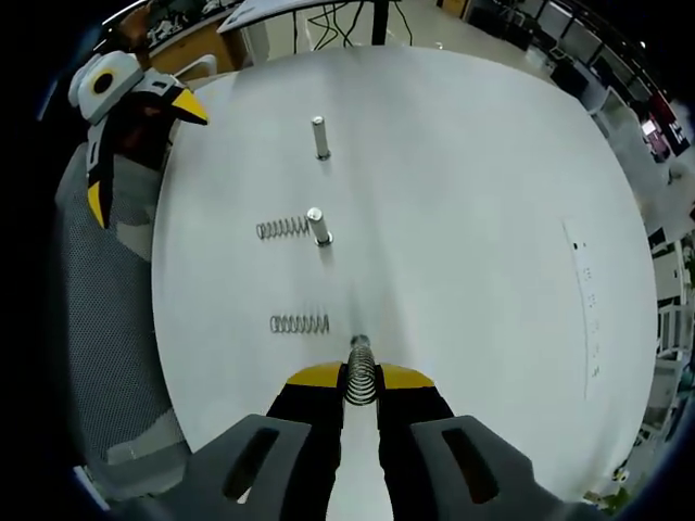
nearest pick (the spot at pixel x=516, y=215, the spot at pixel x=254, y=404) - The spot at pixel x=254, y=404.
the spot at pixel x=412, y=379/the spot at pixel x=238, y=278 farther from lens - The spot at pixel x=238, y=278.
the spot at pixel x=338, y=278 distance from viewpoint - 21.1 centimetres.
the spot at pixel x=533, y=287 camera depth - 21.2 centimetres.
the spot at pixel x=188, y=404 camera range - 17.7 centimetres.
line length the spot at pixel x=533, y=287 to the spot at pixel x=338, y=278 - 22.6 centimetres.
